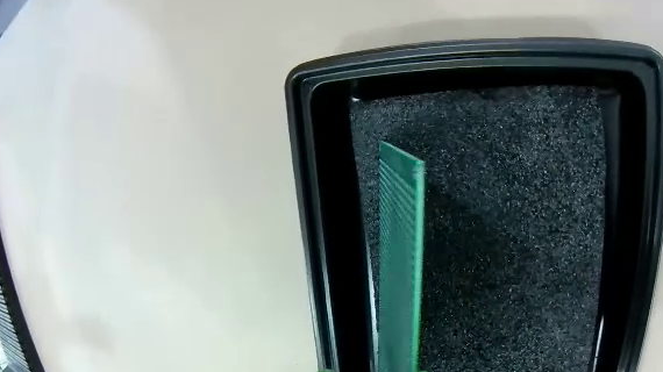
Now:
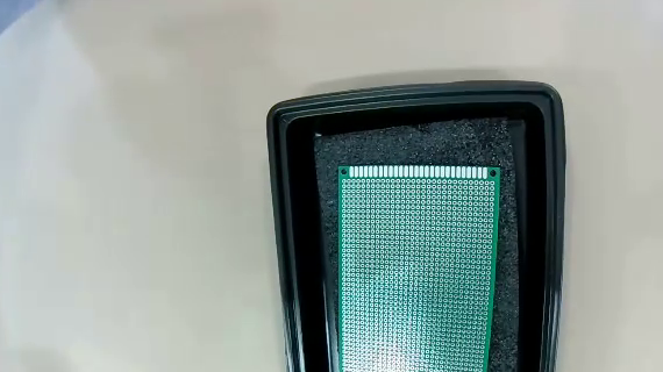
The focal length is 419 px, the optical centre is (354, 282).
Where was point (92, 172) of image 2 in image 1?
[121, 139]
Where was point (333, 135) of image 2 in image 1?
[373, 100]
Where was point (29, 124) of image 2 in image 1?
[61, 90]
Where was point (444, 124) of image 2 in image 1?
[516, 91]
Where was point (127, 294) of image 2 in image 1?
[162, 268]
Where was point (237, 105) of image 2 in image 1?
[264, 63]
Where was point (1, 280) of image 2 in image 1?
[48, 244]
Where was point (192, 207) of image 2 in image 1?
[221, 180]
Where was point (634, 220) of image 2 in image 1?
out of view
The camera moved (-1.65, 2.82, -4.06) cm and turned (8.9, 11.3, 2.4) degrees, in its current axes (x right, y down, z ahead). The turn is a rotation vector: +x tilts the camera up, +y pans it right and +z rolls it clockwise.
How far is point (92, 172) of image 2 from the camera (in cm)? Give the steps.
Match in image 1: (121, 139)
Lens distortion: too large to triangulate
Depth by eye ≈ 26.8 cm
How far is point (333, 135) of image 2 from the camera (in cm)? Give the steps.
Match in image 1: (373, 100)
Lens distortion: too large to triangulate
Depth by eye ≈ 20.8 cm
